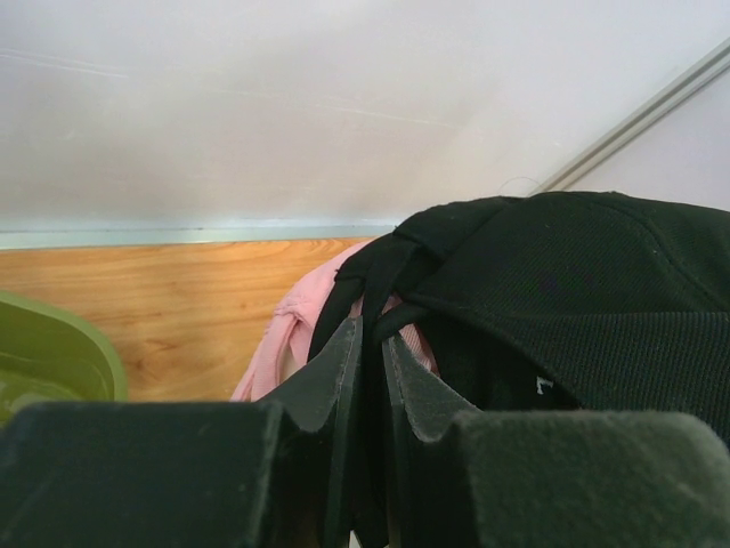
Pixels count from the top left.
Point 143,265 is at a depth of 55.3 centimeters.
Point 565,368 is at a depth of 11.4 centimeters.
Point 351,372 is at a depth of 10.0 centimeters.
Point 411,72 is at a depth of 48.7 centimeters.
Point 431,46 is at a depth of 46.2 centimeters.
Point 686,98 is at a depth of 67.3 centimeters.
